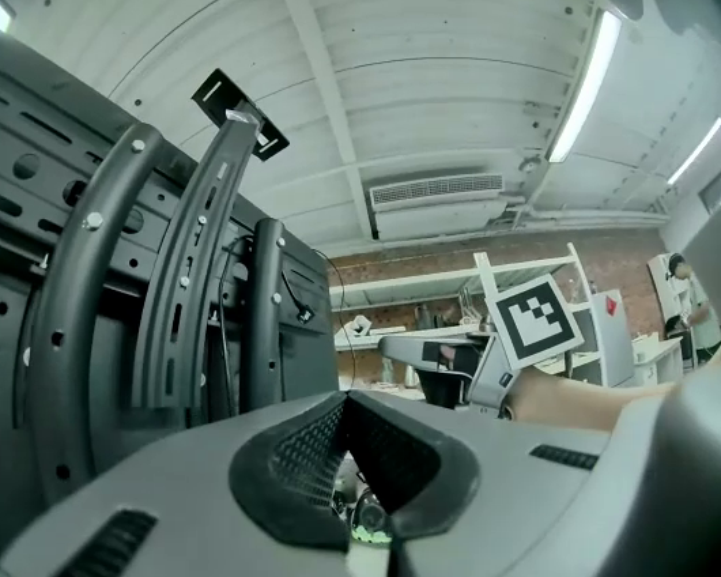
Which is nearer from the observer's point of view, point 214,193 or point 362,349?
point 214,193

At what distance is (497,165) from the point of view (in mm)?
1758

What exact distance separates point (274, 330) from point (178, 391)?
0.14 m

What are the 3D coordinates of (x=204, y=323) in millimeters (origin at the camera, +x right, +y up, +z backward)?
(-187, -41, -207)

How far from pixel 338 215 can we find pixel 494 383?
2421 mm

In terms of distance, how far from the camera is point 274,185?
178.8 cm

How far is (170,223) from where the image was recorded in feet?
0.60

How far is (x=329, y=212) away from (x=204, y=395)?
232.1cm

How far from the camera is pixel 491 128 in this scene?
1405 mm

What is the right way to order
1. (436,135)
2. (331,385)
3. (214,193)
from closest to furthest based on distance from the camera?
(214,193), (331,385), (436,135)

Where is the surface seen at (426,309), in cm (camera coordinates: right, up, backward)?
(52.8, -16.6, -162.0)

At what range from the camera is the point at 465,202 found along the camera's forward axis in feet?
6.20

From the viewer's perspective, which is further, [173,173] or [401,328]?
[401,328]

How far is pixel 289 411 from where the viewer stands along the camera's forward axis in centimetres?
8.0

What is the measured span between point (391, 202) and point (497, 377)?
1.95 meters

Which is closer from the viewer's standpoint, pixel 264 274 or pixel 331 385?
pixel 264 274

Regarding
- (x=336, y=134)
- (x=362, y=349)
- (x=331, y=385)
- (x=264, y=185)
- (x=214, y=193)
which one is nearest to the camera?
(x=214, y=193)

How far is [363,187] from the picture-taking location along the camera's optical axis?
2012 millimetres

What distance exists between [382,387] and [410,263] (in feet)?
4.84

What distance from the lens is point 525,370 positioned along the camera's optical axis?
139mm

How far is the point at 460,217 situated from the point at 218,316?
2346 mm

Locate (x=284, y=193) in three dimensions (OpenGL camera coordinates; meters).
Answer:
(-0.755, 0.975, -1.926)

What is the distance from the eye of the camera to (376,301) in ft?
7.22
